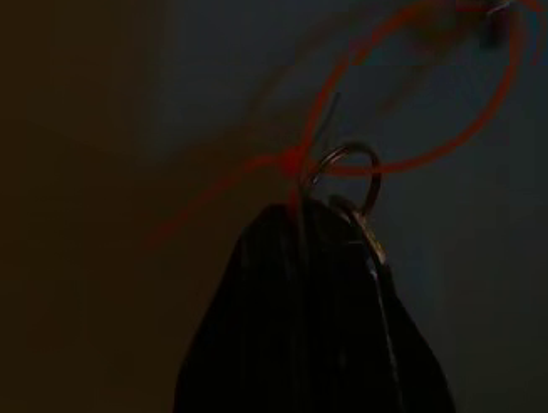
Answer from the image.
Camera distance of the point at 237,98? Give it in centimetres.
12.9 cm.
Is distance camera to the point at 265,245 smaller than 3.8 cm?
nope
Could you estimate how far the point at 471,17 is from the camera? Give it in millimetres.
Roughly 112 mm from the viewpoint.
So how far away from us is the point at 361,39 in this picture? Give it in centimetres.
Around 11.8 cm.
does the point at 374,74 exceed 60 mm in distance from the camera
yep
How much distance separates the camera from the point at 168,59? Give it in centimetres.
Somewhere near 12.8 cm.
